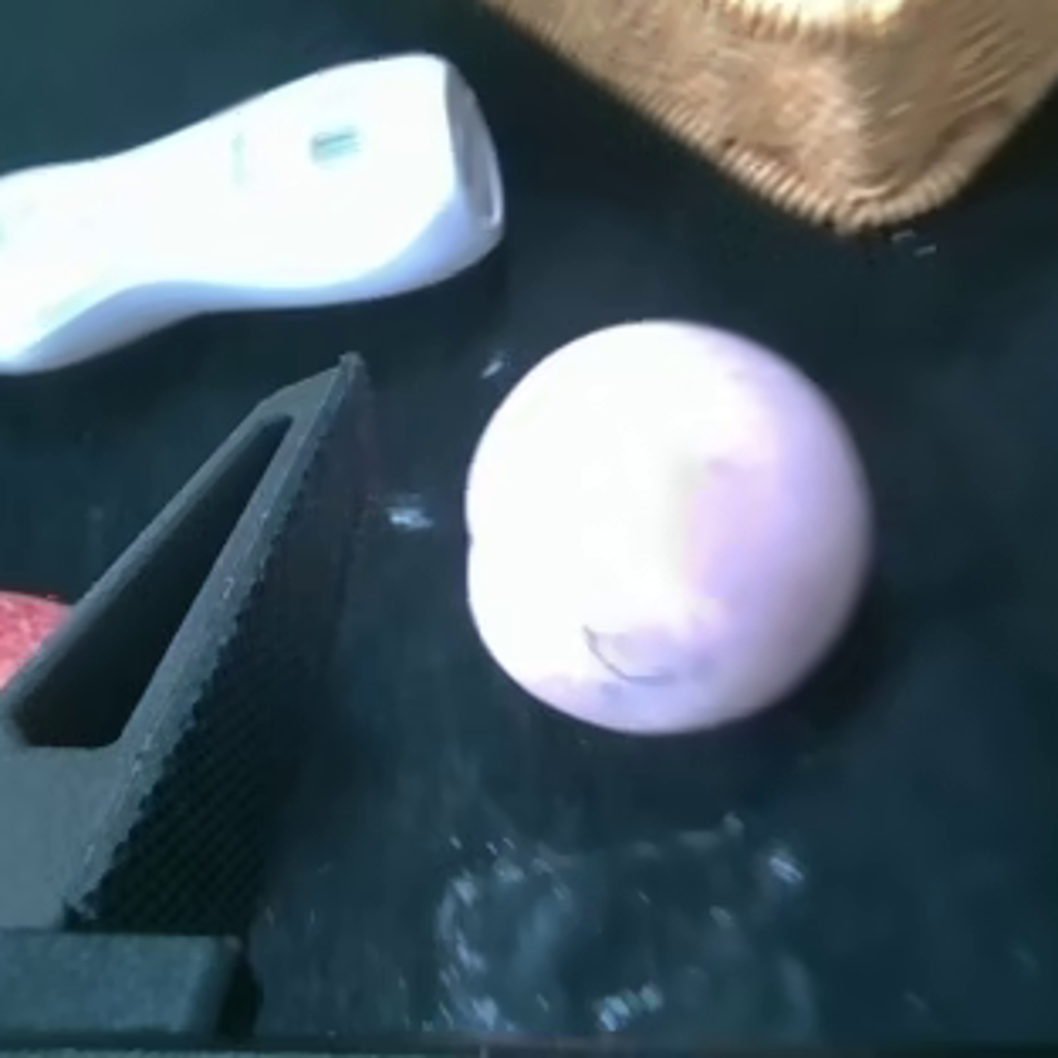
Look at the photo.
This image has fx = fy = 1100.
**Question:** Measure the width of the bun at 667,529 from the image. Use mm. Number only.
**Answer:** 64

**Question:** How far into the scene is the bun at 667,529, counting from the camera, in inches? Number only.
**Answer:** 6.1

